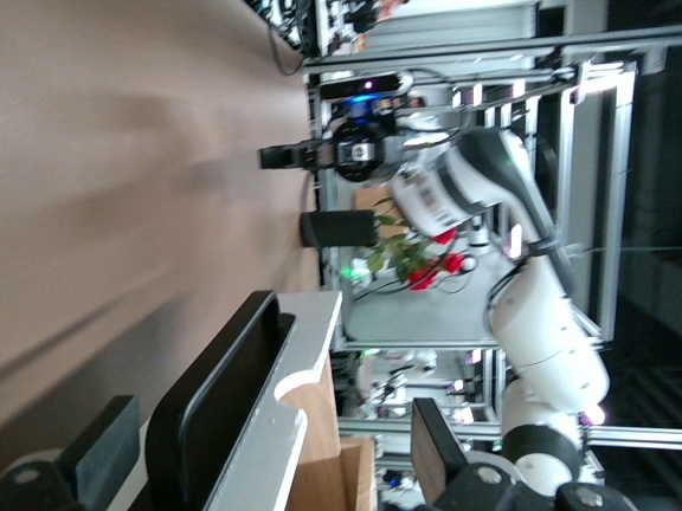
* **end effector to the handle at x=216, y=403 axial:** 2.0 inches.
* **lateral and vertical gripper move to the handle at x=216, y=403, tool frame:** 1.3 inches left and 1.0 inches down.
